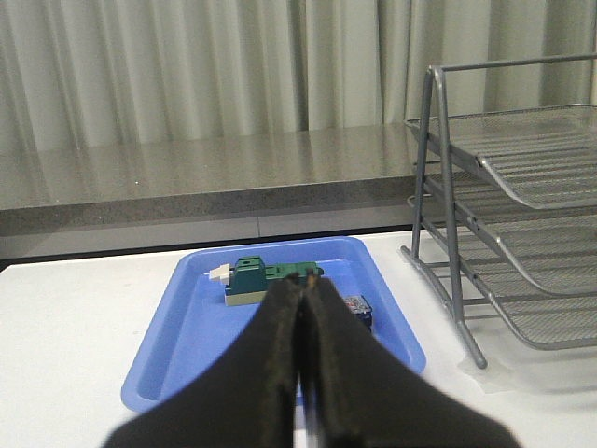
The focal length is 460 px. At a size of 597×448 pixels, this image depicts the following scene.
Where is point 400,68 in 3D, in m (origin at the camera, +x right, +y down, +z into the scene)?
(0.269, -0.357, 1.219)

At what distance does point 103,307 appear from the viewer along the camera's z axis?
23.19 inches

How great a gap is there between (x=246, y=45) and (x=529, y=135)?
772 millimetres

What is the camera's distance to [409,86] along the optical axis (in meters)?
1.24

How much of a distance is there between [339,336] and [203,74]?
3.976ft

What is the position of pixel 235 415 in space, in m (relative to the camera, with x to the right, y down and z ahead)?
(-0.009, 0.030, 0.064)

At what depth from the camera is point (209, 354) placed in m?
0.47

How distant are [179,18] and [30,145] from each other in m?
0.54

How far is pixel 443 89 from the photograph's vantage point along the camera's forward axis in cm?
45.8

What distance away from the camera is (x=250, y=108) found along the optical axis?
1234 millimetres

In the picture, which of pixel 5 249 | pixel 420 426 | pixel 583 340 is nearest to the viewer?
pixel 420 426

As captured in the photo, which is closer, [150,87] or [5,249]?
[5,249]

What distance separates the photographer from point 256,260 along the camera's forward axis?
1.864 ft

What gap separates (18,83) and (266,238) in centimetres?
86.6

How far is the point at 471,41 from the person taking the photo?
1221 mm

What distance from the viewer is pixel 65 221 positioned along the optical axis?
28.87 inches

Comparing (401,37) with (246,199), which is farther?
(401,37)

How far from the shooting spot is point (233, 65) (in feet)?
3.92

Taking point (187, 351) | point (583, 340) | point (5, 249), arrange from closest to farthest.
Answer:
point (583, 340), point (187, 351), point (5, 249)

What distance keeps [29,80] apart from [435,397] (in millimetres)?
1347

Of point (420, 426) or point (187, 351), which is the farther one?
point (187, 351)

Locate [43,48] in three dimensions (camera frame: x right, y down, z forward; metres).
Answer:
(-0.656, -0.398, 1.183)

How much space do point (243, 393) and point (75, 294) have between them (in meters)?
0.64
